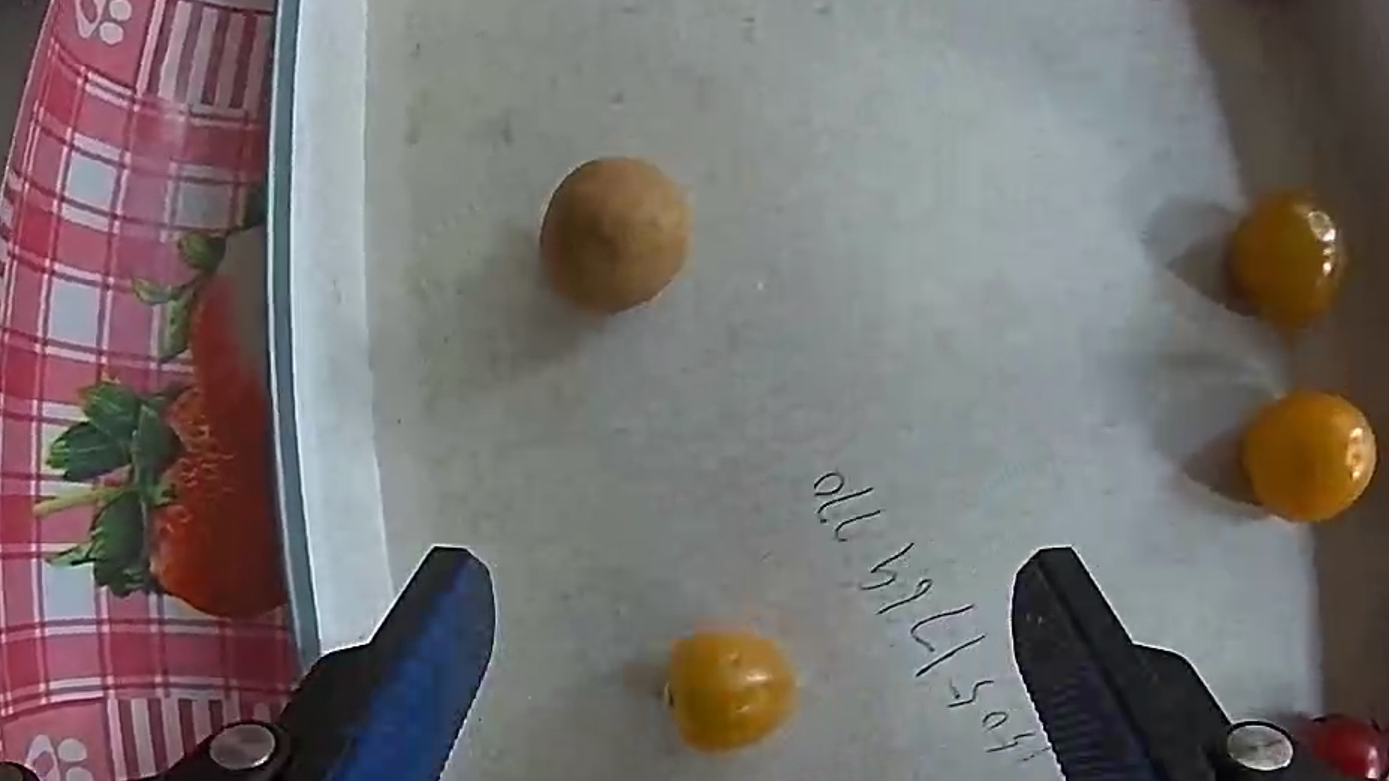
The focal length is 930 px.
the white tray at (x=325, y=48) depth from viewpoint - 16.1 cm
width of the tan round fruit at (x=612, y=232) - 2.5 cm
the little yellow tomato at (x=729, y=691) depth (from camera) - 13.5 cm
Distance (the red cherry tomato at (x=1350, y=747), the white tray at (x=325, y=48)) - 23.2 cm
